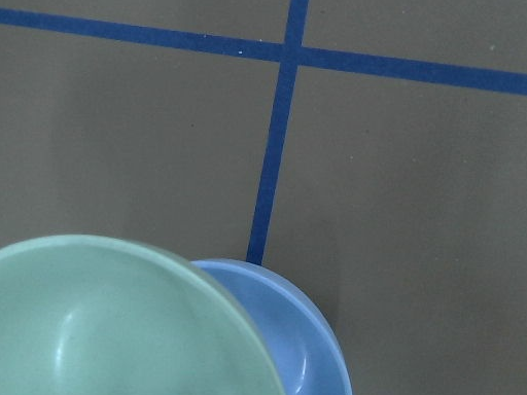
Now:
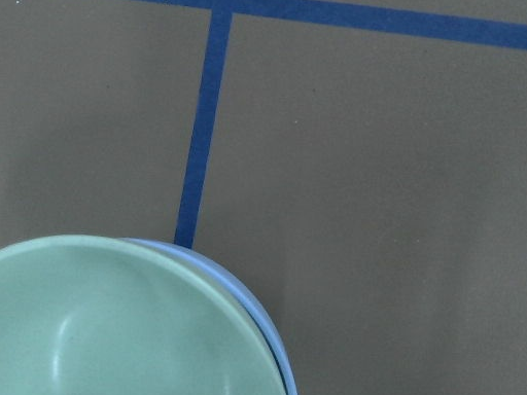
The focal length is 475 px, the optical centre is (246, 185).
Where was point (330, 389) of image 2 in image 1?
[379, 381]
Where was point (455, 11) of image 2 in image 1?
[493, 66]
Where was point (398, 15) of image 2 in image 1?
[442, 69]
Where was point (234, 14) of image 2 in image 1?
[299, 67]
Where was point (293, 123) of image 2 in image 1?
[350, 159]
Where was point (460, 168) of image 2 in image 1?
[495, 199]
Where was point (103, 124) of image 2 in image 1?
[188, 157]
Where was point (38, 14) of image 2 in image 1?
[134, 65]
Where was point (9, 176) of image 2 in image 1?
[110, 198]
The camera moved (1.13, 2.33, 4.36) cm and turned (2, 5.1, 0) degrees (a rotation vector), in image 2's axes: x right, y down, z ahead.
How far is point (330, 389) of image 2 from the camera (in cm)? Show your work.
Match in image 1: (379, 381)
Lens distortion: small
Without the rotation = (379, 381) rotated by (-2, -5.1, 0) degrees = (336, 396)
Disparity in y = 396 - 389 = 7 px, too small to triangulate
Depth by eye: about 22.3 cm
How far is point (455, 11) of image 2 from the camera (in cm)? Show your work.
Match in image 1: (493, 66)
Lens distortion: small
Without the rotation = (493, 66) rotated by (-2, -5.1, 0) degrees = (440, 88)
Disparity in y = 88 - 11 = 77 px
Pixels from centre = 88 - 185 = -97 px
Depth = (focal length * move down - pixels from centre * move ahead) / disparity = (475 * 2.33 - (-97) * 4.36) / 77 = (1106.75 - (-422.92)) / 77 = 1529.67 / 77 = 19.9 cm
